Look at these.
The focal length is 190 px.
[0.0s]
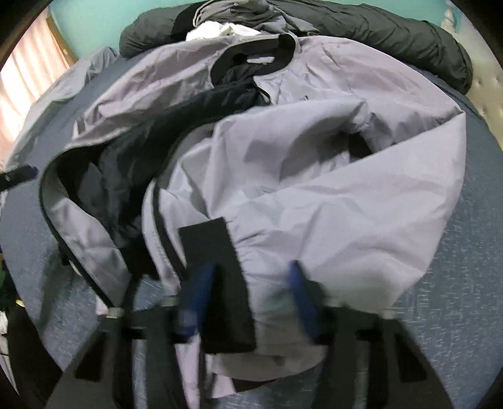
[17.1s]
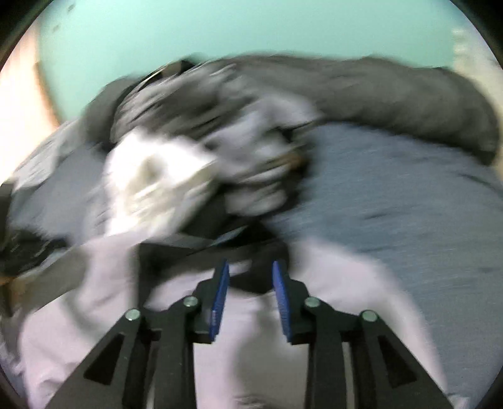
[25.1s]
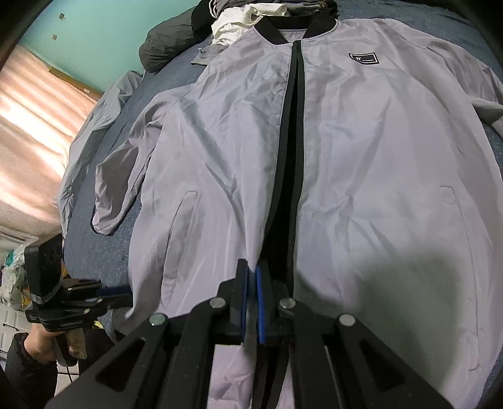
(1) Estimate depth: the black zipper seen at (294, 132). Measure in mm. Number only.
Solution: 172
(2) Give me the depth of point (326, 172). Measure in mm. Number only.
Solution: 146
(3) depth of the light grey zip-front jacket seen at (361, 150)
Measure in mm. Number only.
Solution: 133
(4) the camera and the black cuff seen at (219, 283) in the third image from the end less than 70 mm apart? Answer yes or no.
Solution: no
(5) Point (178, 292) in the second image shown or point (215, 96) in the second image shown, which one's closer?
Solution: point (178, 292) in the second image shown
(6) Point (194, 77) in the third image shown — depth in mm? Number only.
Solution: 428
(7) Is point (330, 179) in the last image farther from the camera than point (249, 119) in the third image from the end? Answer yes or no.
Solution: no
